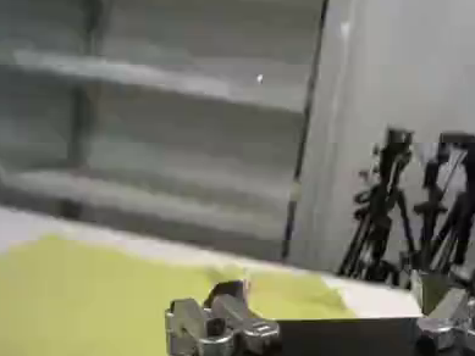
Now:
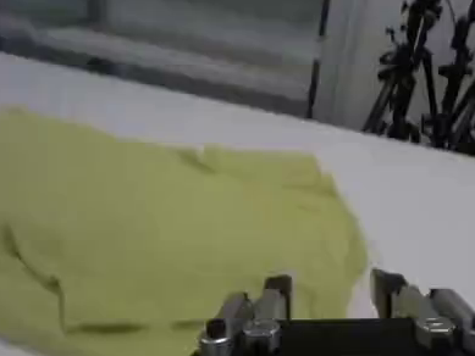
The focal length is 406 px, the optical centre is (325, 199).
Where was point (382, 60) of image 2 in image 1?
[357, 200]
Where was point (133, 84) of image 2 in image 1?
[97, 229]
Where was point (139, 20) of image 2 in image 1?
[118, 163]
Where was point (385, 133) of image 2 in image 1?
[363, 272]
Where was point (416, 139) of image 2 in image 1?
[397, 277]
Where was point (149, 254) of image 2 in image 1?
out of view
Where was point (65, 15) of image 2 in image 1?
[43, 159]
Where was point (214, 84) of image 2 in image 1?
[188, 224]
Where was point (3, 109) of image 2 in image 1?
out of view
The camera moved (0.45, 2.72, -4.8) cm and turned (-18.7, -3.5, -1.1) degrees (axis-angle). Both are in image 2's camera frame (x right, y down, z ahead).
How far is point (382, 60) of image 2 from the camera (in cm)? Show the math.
In image 1: (357, 200)
Lens distortion: small
Without the rotation = (357, 200) rotated by (18.7, 3.5, 1.1) degrees = (386, 63)
Parallax in x = 386 - 382 = 4 px, too small to triangulate
Depth by eye ≈ 136.8 cm
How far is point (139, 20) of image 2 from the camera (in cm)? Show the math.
In image 1: (118, 163)
Lens distortion: small
Without the rotation = (118, 163) rotated by (18.7, 3.5, 1.1) degrees = (134, 19)
Parallax in x = 134 - 139 = -5 px, too small to triangulate
Depth by eye ≈ 150.5 cm
